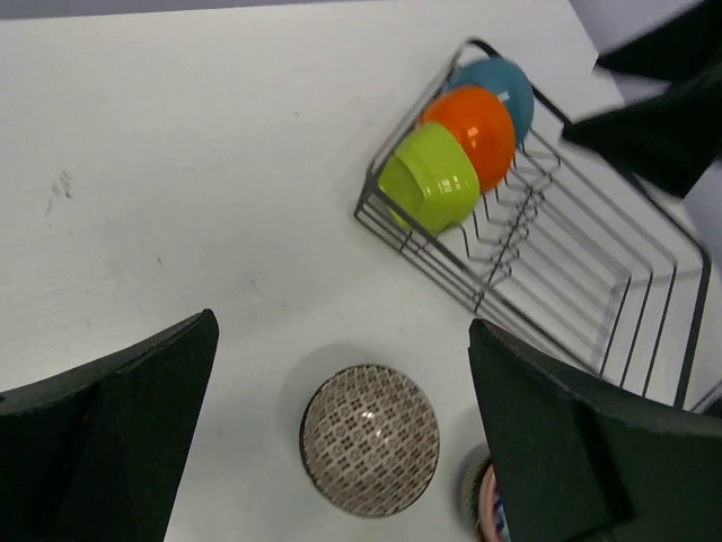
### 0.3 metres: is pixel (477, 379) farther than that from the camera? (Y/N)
N

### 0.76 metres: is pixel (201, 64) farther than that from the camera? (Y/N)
N

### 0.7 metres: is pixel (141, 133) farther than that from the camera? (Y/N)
N

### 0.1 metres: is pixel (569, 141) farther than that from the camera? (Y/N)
Y

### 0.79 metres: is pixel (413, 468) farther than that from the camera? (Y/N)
N

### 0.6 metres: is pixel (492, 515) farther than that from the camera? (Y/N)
N

